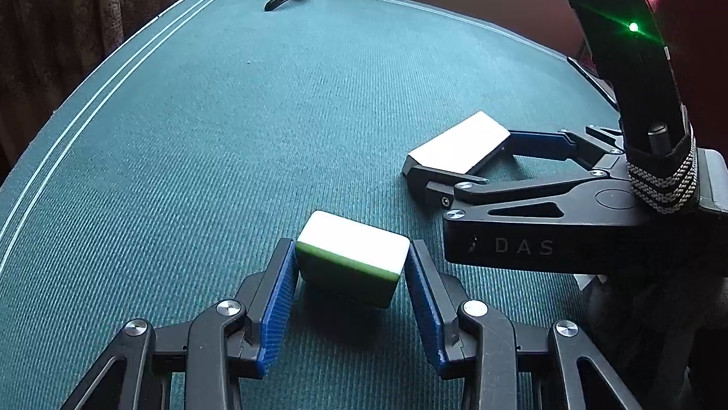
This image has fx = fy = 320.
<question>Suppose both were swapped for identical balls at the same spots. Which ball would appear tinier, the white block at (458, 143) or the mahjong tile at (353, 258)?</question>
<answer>the white block</answer>
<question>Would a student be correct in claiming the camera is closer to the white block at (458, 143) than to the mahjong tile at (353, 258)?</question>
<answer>no</answer>
